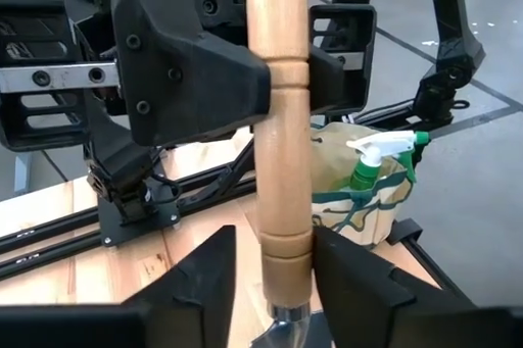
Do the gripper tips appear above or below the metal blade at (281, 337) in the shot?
In the shot, the gripper tips are above the metal blade at (281, 337).
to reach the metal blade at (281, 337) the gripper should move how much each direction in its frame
About 0.002 metres to the right, 0.029 metres down and 0.011 metres back.
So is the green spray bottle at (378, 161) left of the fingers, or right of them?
That's right.
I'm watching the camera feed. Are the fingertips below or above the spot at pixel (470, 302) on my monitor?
In the photo, the fingertips are above the spot at pixel (470, 302).
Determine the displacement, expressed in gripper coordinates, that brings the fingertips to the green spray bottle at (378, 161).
The TCP reaches the green spray bottle at (378, 161) after a tool-frame translation of 0.160 metres to the right, 0.061 metres down and 0.316 metres forward.
